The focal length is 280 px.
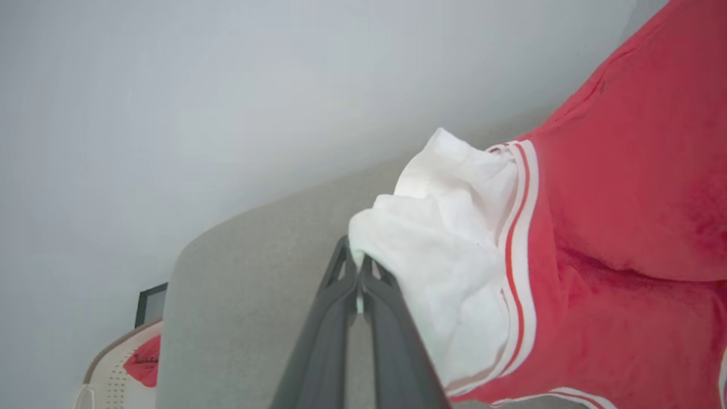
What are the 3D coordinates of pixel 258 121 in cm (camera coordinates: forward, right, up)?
(47.6, -18.1, 16.3)

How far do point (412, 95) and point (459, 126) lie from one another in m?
0.158

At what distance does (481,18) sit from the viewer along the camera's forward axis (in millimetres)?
446

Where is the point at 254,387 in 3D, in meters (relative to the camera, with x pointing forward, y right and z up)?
(0.291, -0.116, -0.184)

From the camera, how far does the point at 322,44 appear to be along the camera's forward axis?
0.411m

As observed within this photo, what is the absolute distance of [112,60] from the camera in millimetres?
350

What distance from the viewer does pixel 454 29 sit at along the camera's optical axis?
0.449 metres

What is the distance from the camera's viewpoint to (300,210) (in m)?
0.421

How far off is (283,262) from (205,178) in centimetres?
29.0

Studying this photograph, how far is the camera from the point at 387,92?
503mm

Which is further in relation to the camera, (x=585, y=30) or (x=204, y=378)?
(x=585, y=30)

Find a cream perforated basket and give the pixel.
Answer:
(110, 380)

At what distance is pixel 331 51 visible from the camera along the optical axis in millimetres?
422

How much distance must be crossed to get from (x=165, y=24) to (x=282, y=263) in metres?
0.342

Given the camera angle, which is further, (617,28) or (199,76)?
(617,28)

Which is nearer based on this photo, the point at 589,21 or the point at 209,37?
the point at 209,37

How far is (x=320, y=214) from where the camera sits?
40.5 centimetres

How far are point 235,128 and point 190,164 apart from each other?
11.6 cm
